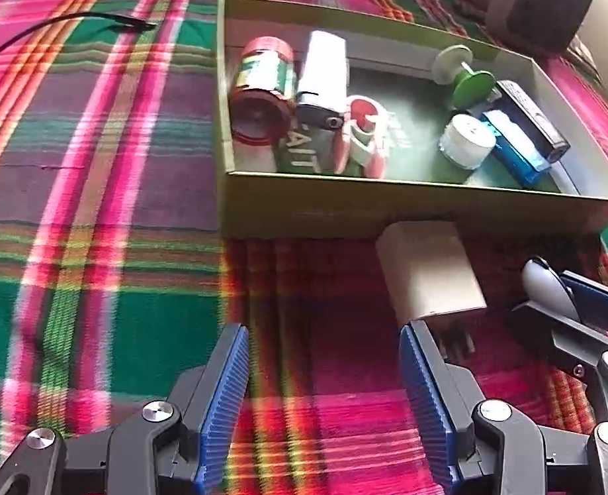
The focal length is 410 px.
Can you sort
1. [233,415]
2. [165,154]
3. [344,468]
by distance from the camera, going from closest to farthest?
[233,415] → [344,468] → [165,154]

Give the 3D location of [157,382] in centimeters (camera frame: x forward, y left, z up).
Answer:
(12.0, 4.7, -4.3)

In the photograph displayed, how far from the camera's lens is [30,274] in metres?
0.127

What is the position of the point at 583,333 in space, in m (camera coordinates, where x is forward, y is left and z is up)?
(0.120, -0.100, -0.033)

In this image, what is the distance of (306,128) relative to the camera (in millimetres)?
197

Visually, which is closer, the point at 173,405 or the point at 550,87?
the point at 173,405

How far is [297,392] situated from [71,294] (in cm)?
8.6

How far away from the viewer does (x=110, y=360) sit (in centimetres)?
12.0

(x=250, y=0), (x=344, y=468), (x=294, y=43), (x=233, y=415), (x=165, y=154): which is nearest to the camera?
(x=233, y=415)

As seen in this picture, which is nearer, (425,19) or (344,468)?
(344,468)

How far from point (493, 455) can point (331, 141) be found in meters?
0.161

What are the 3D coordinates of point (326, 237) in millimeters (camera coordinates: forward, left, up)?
(160, -9, 4)

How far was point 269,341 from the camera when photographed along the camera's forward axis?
137 mm

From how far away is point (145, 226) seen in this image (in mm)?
150

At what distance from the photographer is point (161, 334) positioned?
0.130 meters

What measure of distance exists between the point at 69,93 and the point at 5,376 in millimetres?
148

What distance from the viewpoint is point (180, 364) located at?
12.6 cm

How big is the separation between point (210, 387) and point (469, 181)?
0.176 meters

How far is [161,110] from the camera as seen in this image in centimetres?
18.6

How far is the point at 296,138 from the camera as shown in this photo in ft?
0.626

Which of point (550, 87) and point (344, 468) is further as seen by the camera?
point (550, 87)

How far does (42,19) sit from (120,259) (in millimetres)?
219

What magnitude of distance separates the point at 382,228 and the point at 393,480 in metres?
0.096
